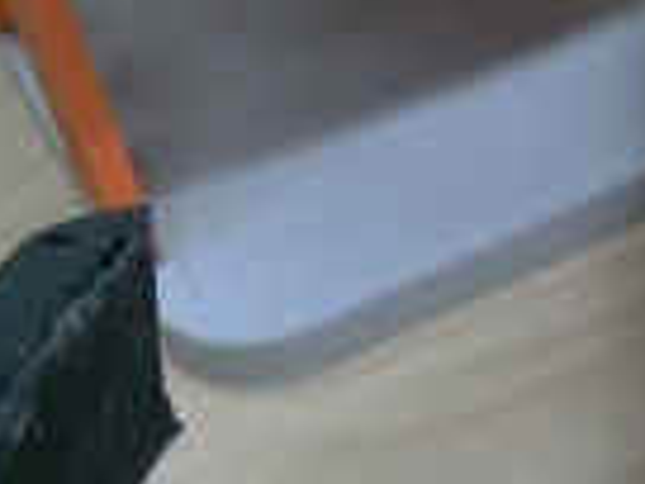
Estimate how far from the lens point (30, 481) is. In millimetres, please. -> 78 millimetres
Relative to the camera, is point (78, 424) farther off than point (414, 467)? -> nope
For point (524, 54) and point (524, 334), whose distance to the camera is larger? -> point (524, 54)
Tell me the distance from the viewpoint to point (343, 363). In millimetres, please. -> 196 millimetres
